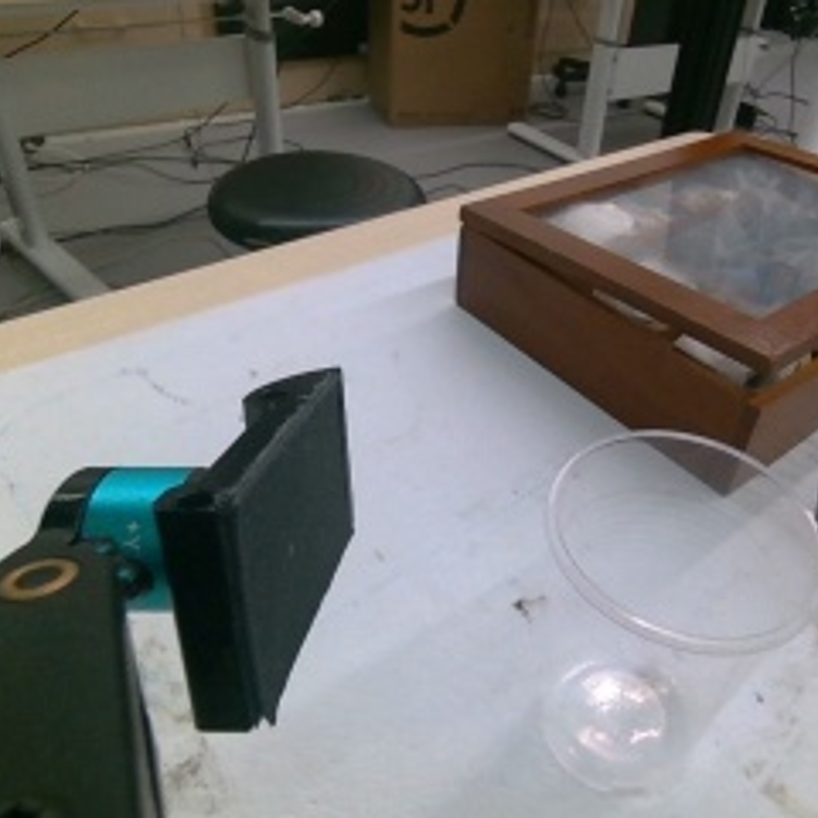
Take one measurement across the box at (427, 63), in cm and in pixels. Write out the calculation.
True span ≈ 56.6 cm
Opposite edges: (369, 63), (529, 63)
Span in pixels = 529 - 369 = 160 px
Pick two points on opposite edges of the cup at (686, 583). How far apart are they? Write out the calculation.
True span ≈ 10.4 cm
Opposite edges: (680, 774), (691, 437)
Span in pixels = √((691 - 680)² + (774 - 437)²) = 337 px
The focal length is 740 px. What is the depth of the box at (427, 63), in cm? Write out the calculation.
Depth = focal length × true span / span in pixels = 740 × 56.6 / 160 = 261.8 cm
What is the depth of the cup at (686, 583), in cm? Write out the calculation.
Depth = focal length × true span / span in pixels = 740 × 10.4 / 337 = 22.8 cm
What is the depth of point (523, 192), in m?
0.42
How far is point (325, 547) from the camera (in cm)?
9.3
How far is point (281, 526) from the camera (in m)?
0.08
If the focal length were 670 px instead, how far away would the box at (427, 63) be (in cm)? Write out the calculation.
Depth = focal length × true span / span in pixels = 670 × 56.6 / 160 = 237.0 cm
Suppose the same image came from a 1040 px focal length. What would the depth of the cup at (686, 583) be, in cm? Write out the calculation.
Depth = focal length × true span / span in pixels = 1040 × 10.4 / 337 = 32.1 cm
